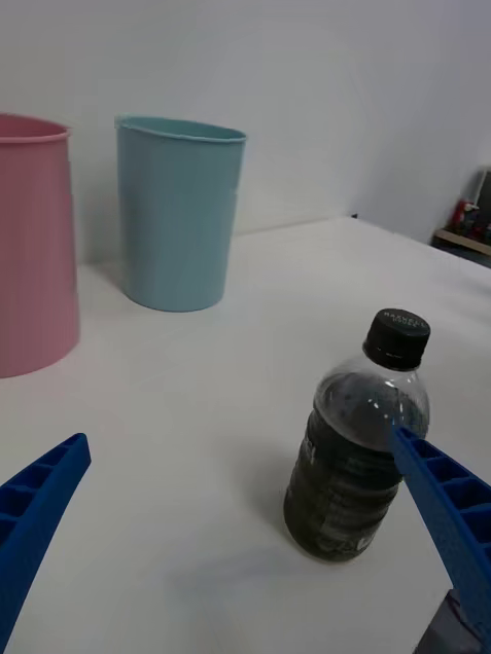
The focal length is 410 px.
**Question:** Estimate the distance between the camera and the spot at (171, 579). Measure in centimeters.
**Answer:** Around 25.6cm.

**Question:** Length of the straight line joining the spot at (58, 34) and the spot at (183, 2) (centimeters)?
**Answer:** Around 18.0cm.

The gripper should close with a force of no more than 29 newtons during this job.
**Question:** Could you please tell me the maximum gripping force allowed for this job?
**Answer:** The maximum gripping force allowed is 29 newtons.

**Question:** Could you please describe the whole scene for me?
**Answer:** A clear bottle with a black cap and dark contents stands on a white surface, between the blue fingers of a gripper. Behind it are a pink container and a light blue container, in front of a pale wall.

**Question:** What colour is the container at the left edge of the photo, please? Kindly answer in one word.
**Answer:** Pink

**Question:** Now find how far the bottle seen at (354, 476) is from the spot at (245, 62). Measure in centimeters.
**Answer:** Around 65.8cm.

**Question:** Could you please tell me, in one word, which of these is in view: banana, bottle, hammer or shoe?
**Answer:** Bottle

